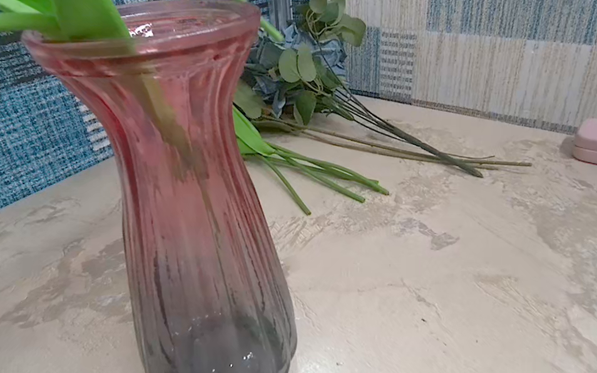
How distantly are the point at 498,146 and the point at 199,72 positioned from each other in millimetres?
502

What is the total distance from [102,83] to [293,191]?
1.105ft

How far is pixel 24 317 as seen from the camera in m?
0.36

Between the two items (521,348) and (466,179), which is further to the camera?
(466,179)

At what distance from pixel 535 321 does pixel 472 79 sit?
1.563 feet

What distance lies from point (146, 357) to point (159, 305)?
0.147 ft

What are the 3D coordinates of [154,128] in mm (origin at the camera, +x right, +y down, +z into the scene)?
(-60, -22, 184)

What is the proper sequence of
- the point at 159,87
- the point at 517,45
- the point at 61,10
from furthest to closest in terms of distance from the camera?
1. the point at 517,45
2. the point at 159,87
3. the point at 61,10

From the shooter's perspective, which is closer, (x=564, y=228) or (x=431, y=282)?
(x=431, y=282)

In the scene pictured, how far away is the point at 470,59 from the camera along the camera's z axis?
688mm

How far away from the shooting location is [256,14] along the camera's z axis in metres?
0.19

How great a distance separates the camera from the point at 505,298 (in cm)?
33.4

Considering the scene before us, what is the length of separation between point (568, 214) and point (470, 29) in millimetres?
357

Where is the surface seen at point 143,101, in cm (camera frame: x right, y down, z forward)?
(-6.1, -3.1, 17.4)

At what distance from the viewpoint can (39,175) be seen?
583 millimetres

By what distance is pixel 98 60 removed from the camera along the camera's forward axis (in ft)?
0.52

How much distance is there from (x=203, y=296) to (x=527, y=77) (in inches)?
24.41

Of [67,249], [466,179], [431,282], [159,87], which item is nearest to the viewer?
[159,87]

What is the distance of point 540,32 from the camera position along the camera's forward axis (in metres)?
0.61

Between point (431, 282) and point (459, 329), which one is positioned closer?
point (459, 329)

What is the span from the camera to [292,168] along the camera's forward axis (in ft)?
1.81

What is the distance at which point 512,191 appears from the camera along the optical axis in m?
0.47

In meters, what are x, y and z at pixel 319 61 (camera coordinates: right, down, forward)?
(0.031, -0.169, 0.632)
